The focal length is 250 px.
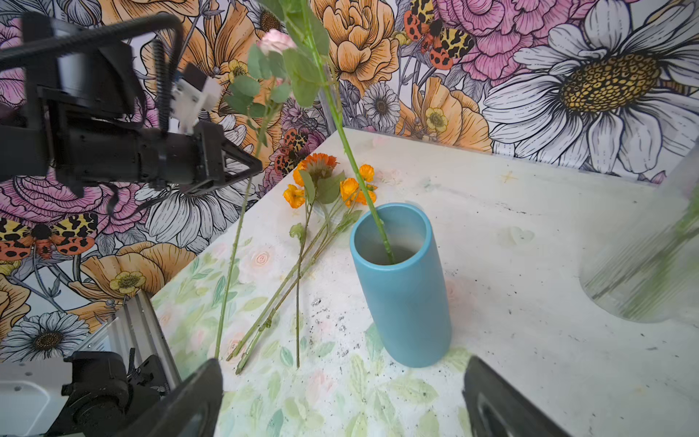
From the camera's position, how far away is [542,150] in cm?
48.7

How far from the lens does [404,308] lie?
0.731 ft

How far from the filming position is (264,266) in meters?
0.54

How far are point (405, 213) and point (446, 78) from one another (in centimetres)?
44.8

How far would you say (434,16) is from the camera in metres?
0.47

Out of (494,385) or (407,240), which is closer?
(494,385)

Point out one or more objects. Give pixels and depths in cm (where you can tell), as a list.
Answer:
- blue vase [401,283]: 19.8 cm
- clear ribbed glass vase [643,265]
- pink flower [276,41]

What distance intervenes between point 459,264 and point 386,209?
23.9cm

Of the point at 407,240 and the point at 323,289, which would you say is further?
the point at 323,289

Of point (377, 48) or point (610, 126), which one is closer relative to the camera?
point (610, 126)

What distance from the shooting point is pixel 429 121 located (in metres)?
0.62

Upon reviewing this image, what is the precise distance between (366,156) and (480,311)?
460mm

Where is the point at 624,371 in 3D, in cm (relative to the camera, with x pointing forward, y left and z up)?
(27.2, -31.5, -14.5)

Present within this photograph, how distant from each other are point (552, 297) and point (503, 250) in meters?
0.09

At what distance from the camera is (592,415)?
0.26 m

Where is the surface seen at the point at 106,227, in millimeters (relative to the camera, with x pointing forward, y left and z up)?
(526, 509, 9)

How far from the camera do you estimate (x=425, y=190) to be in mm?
528

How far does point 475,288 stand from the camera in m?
0.37
